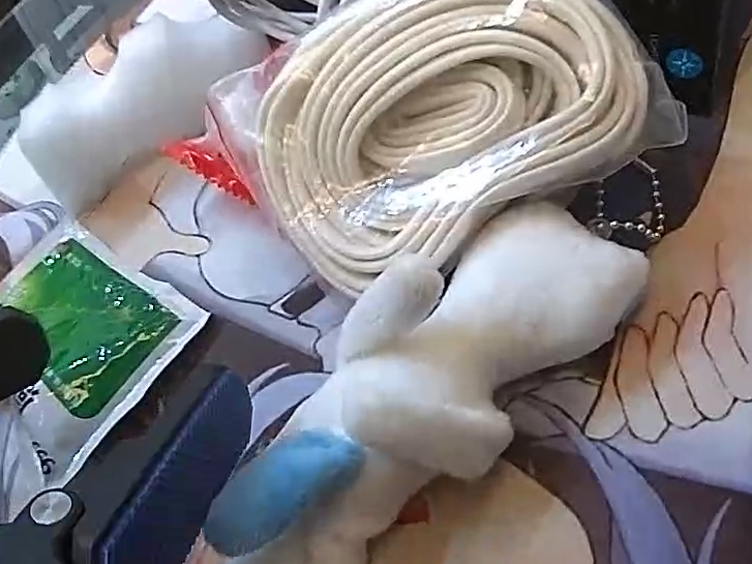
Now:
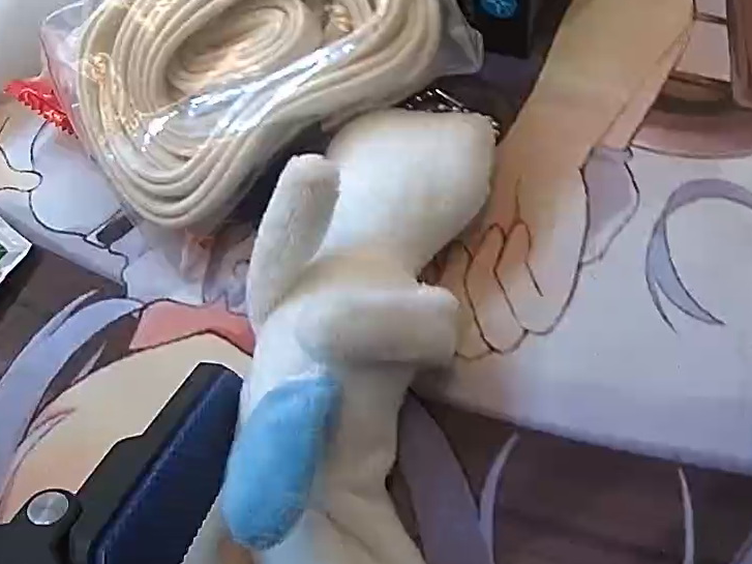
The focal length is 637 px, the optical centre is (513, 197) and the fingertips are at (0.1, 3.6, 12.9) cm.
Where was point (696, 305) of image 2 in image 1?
out of view
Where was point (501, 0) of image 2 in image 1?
[687, 62]
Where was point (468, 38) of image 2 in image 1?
[674, 110]
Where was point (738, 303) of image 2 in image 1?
out of view
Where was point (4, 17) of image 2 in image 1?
[155, 75]
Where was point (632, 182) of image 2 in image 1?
out of view
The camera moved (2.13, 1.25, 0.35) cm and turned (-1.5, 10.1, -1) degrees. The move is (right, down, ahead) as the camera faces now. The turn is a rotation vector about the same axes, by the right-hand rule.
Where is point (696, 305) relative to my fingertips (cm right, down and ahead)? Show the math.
In image 1: out of view, so can't triangulate
Depth by eye ~ 13.4 cm
Right of the camera ~ 4.0 cm
Down from the camera ~ 2.4 cm
From the fingertips = (right, down, depth) - fingertips = (4.0, 2.4, 13.4) - (0.1, 3.6, 12.9) = (3.9, -1.2, 0.5) cm
Is that point where the fingertips would close? maybe
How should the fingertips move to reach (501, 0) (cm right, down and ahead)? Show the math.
In image 1: (687, 62)
Lens distortion: too large to triangulate
Depth by eye ~ 16.6 cm
Right of the camera ~ -0.3 cm
Down from the camera ~ -5.3 cm
From the fingertips = (right, down, depth) - fingertips = (-0.3, -5.3, 16.6) - (0.1, 3.6, 12.9) = (-0.4, -8.9, 3.7) cm
Is that point where the fingertips would close? no
